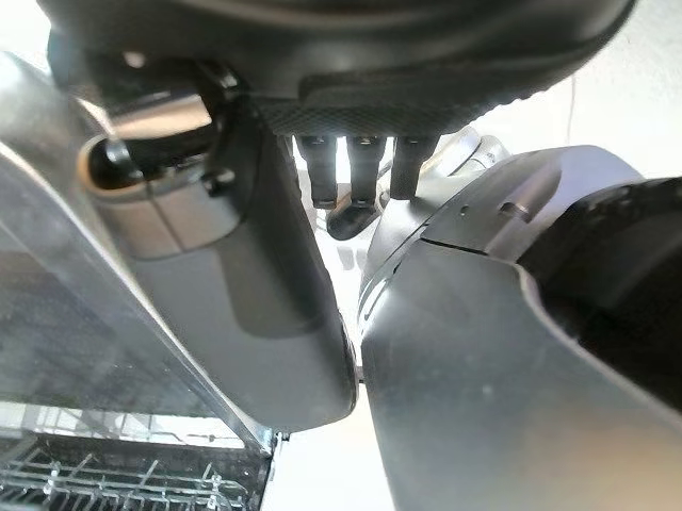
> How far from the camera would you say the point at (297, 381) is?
Approx. 80 millimeters.
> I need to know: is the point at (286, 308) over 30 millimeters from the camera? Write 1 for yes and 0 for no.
1
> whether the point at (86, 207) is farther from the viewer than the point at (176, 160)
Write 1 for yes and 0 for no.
1
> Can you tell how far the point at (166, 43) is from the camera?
Approx. 46 millimeters.
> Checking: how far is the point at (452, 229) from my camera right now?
Approx. 104 millimeters.
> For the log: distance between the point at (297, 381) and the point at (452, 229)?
Approx. 66 millimeters.
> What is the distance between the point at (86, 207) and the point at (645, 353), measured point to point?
Approx. 175 millimeters.
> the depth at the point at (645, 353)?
Approx. 54 millimeters.
